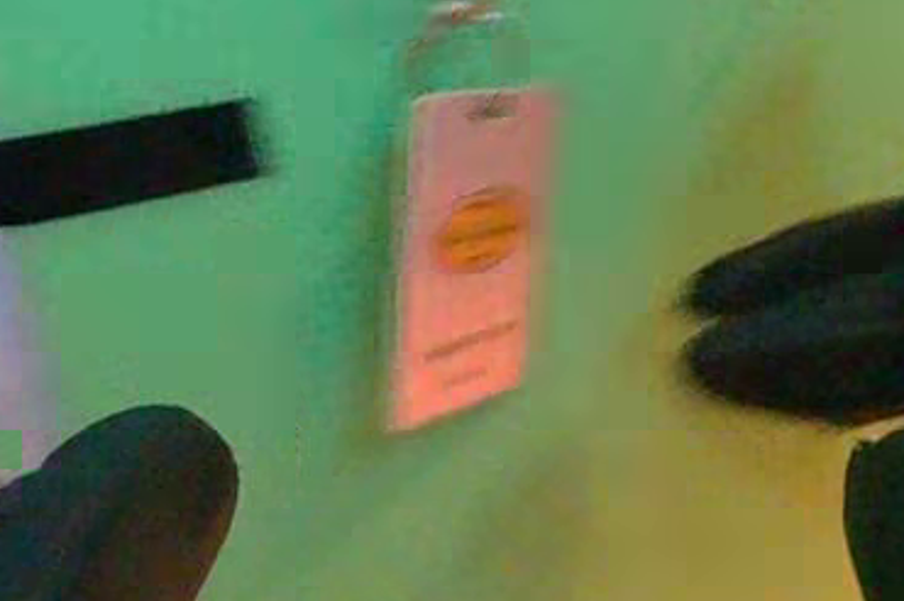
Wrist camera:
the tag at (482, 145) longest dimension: 8.6 cm
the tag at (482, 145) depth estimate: 24.0 cm
